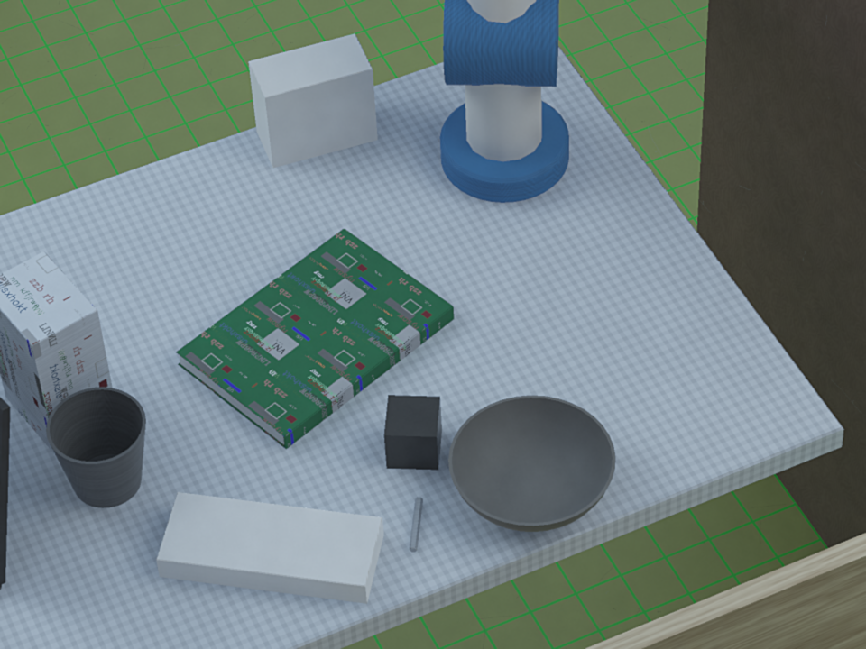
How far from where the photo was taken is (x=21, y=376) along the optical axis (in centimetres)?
250.7

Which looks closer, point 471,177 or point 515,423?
point 515,423

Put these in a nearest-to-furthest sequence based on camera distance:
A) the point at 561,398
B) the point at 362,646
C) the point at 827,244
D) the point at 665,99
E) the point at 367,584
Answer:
the point at 367,584 → the point at 561,398 → the point at 827,244 → the point at 362,646 → the point at 665,99

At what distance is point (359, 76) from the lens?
2.730 meters

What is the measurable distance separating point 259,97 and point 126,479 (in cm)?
46.5

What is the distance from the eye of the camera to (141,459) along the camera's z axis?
2480 millimetres

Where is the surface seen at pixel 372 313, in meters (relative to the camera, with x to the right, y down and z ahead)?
(-0.058, -0.011, 2.622)

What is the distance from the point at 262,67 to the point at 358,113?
0.108 meters

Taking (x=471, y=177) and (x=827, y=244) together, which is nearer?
(x=471, y=177)

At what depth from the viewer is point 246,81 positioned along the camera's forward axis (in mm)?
3814

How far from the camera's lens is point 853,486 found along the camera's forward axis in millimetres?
3106

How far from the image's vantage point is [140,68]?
3.840 meters

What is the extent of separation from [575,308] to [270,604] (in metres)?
0.442

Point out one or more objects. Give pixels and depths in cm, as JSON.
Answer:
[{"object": "box", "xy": [271, 547], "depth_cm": 243.0}]

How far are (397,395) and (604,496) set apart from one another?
21.0 centimetres

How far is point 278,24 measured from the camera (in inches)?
153.11

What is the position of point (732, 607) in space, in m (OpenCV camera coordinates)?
(0.242, 0.230, 2.229)

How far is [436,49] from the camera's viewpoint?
3.843 m
